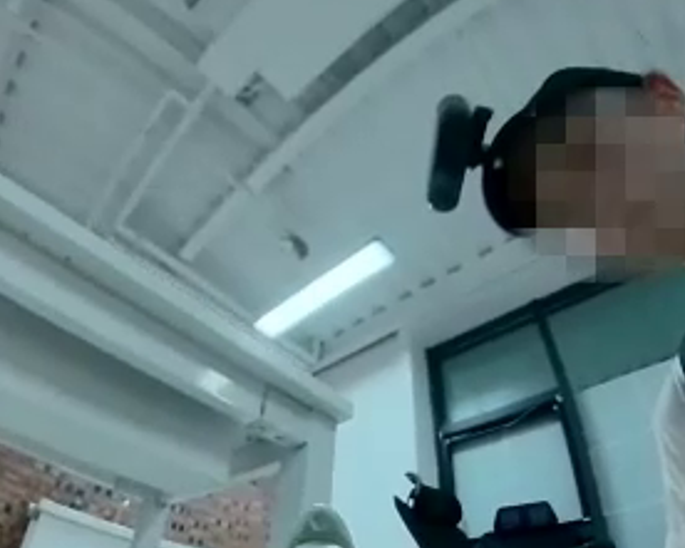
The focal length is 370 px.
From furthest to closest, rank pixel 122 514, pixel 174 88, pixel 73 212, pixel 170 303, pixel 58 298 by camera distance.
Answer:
1. pixel 73 212
2. pixel 174 88
3. pixel 122 514
4. pixel 170 303
5. pixel 58 298

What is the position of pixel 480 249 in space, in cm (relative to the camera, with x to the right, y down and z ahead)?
(102.7, -21.2, 285.7)

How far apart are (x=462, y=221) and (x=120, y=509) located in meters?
2.999

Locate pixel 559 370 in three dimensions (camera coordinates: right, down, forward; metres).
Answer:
(1.477, 0.574, 2.331)

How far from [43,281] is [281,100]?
2241 mm

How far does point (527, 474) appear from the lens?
1.981 metres

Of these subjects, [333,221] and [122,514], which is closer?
[122,514]

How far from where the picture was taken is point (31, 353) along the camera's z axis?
0.276 m

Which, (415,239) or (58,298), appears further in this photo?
(415,239)

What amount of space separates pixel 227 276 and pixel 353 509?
2.069 metres

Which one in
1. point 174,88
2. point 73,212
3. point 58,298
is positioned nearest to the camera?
point 58,298

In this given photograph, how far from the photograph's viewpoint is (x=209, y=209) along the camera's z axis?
2.684 metres

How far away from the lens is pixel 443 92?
2.217 metres

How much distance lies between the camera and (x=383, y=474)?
7.441 ft

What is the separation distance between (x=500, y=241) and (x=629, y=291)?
993mm

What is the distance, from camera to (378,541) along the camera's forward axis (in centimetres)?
192.7

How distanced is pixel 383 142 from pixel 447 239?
858mm

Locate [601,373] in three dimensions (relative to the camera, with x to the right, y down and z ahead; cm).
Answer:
(168.2, 53.6, 214.7)

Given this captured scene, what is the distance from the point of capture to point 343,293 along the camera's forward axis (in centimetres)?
318.1

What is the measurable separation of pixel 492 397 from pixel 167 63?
303.0 centimetres

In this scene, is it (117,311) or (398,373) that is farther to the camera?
(398,373)

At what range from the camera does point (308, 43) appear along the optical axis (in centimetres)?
177.4

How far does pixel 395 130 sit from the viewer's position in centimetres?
236.5
